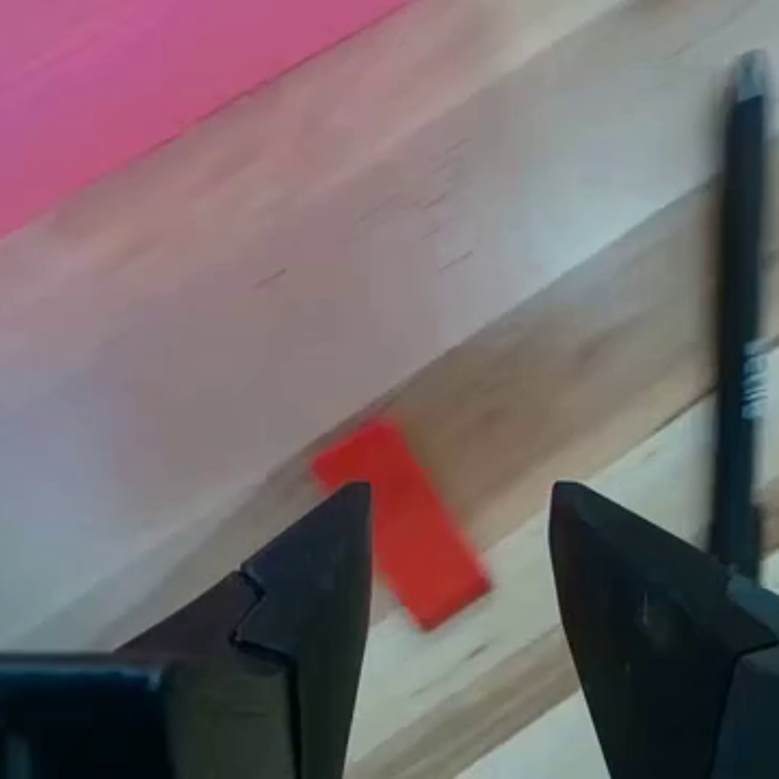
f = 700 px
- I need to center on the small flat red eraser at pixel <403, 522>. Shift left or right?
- Left
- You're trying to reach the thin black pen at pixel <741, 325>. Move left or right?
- Right
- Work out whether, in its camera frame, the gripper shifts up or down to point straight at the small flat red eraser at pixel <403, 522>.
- Down
